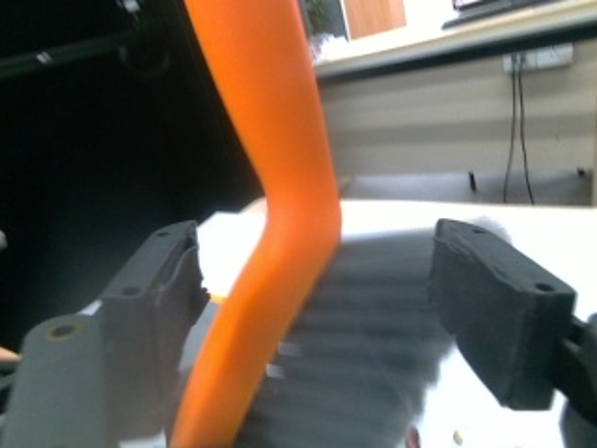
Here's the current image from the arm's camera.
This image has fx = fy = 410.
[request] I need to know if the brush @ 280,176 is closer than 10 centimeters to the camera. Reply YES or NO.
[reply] YES.
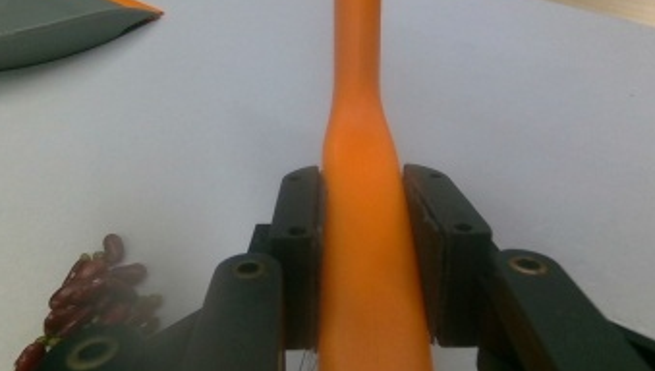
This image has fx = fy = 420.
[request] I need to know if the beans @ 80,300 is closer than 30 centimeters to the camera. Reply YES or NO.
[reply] YES.
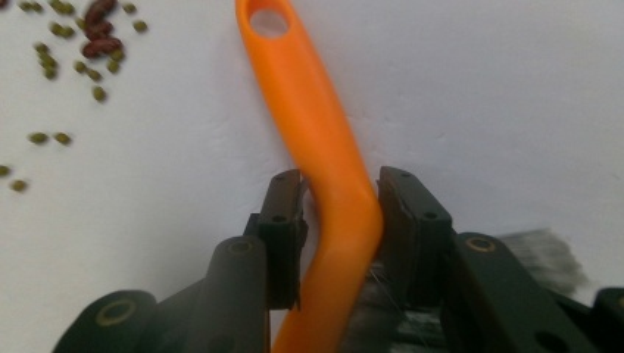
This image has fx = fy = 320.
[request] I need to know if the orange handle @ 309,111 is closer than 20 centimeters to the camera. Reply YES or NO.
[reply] YES.
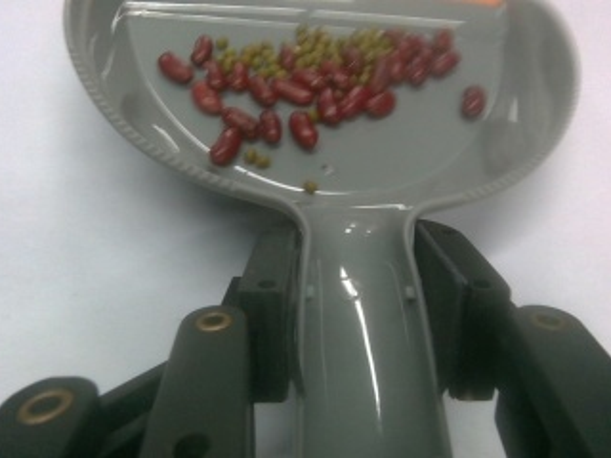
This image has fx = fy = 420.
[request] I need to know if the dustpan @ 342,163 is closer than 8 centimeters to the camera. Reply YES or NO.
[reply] NO.
